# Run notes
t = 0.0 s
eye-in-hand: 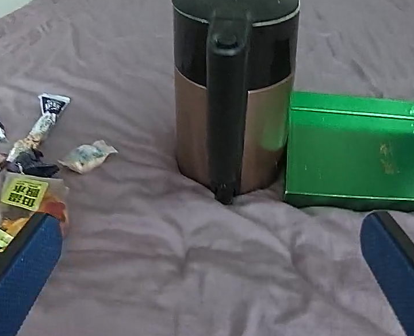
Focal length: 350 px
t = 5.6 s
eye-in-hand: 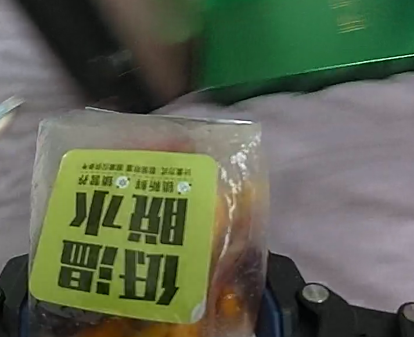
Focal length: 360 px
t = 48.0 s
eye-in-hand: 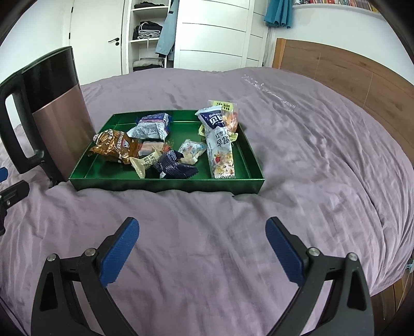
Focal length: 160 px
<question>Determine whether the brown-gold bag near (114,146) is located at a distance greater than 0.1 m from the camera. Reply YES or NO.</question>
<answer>YES</answer>
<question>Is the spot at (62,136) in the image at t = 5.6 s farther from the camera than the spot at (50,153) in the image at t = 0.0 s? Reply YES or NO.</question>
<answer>NO</answer>
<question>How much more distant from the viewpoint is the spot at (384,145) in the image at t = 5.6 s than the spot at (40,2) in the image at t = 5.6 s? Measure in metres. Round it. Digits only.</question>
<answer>0.05</answer>
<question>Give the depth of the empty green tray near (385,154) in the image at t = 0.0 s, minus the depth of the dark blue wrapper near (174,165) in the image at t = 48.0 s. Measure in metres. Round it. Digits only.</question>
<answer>0.26</answer>
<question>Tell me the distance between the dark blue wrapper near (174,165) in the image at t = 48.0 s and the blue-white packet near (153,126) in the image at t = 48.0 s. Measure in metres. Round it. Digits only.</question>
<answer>0.13</answer>
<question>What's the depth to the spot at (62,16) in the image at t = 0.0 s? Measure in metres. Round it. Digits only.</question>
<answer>0.89</answer>
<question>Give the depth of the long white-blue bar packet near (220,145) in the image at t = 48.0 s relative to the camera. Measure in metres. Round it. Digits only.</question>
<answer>0.24</answer>
